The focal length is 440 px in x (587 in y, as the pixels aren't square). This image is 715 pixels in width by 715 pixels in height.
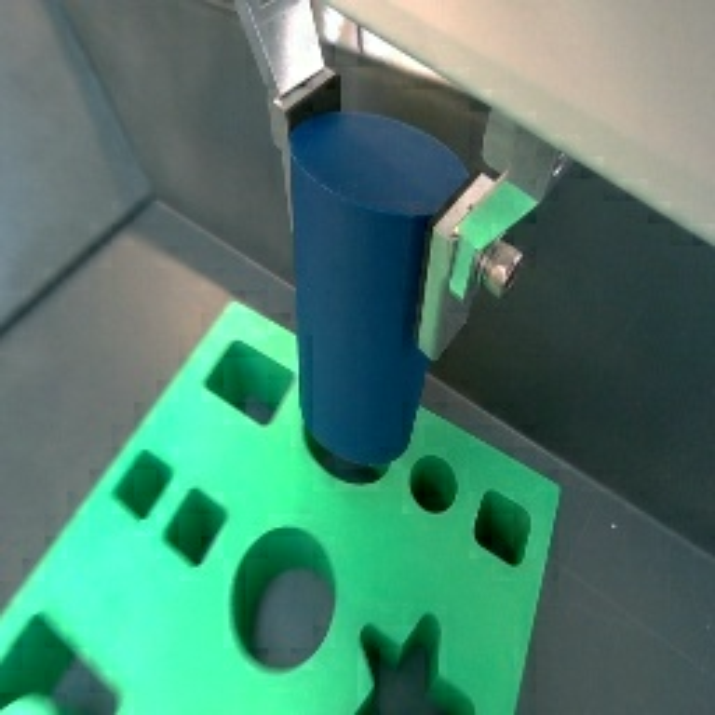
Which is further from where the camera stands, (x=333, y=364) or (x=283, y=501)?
(x=283, y=501)

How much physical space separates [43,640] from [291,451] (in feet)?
0.479

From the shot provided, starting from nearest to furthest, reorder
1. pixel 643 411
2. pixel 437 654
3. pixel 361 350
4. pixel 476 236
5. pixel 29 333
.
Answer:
1. pixel 476 236
2. pixel 361 350
3. pixel 437 654
4. pixel 643 411
5. pixel 29 333

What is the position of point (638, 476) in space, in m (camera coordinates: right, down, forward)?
(0.185, 0.057, 0.276)

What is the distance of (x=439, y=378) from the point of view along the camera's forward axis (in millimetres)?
334

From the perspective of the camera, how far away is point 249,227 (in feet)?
1.270

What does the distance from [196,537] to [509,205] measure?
0.233 metres

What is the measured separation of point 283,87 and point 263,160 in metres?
0.215

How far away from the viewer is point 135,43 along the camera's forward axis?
368 mm

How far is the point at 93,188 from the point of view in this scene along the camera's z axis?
16.66 inches

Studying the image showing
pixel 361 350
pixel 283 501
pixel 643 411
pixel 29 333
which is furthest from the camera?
pixel 29 333

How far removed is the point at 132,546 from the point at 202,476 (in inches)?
1.71

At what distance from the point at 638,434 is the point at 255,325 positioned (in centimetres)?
25.1

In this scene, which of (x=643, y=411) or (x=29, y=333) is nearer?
(x=643, y=411)

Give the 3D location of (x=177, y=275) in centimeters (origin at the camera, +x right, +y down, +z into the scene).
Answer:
(-15.9, -5.7, 40.1)

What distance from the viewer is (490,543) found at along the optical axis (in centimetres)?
26.8

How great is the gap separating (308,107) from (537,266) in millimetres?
177

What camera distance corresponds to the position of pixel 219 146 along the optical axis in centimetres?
36.3

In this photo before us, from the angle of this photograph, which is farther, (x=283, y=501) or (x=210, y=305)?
(x=210, y=305)

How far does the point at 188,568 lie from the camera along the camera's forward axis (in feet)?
0.729

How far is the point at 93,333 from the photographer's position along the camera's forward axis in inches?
14.47

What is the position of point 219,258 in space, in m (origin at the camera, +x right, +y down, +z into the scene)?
(-0.123, -0.070, 0.411)

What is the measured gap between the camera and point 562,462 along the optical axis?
0.986 feet
